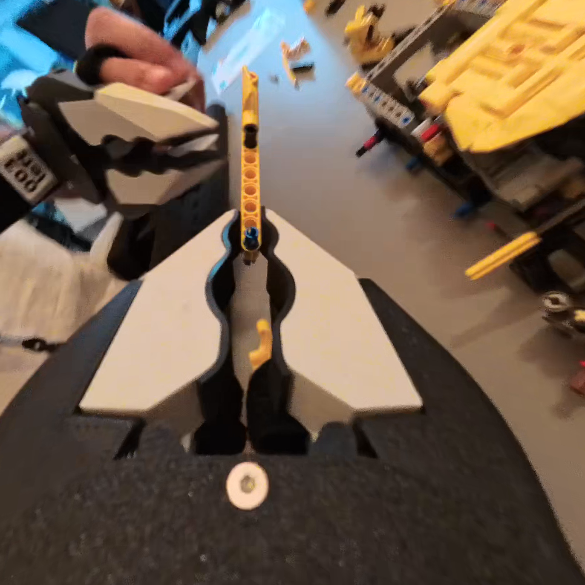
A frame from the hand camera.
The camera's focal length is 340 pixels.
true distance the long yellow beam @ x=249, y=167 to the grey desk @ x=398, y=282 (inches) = 4.0
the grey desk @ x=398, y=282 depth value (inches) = 7.5
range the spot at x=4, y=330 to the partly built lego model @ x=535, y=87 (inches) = 14.4
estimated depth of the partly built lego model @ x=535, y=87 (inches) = 4.5
